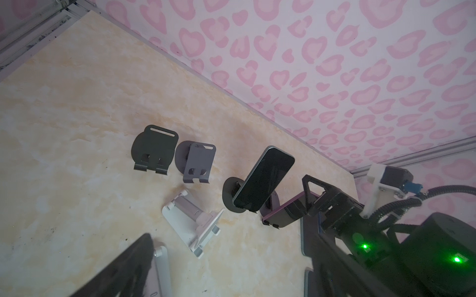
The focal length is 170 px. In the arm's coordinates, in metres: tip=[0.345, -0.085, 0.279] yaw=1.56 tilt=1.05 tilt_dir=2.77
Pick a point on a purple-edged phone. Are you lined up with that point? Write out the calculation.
Purple-edged phone: at (284, 214)
Where the gripper would land if lowered straight down: (149, 243)
Gap right in the picture ≈ 0.281 m
Gap up in the picture ≈ 0.054 m
Picture right, in the arm's axes = (cos(yaw), sin(yaw)) = (cos(1.56), sin(1.56)) = (0.011, 1.000)
Picture up, in the arm's axes = (-sin(yaw), cos(yaw)) = (-1.000, 0.011)
Move = gap right · picture right + gap up · picture up = 0.281 · (0.011, 1.000) + 0.054 · (-1.000, 0.011) = (-0.051, 0.282) m
Goal = tip + move = (0.345, -0.085) + (-0.051, 0.282) = (0.294, 0.197) m
Length of the move = √((-0.051)² + 0.282²) = 0.287 m
Lined up (within 0.02 m)? 0.287 ≥ 0.02, so no
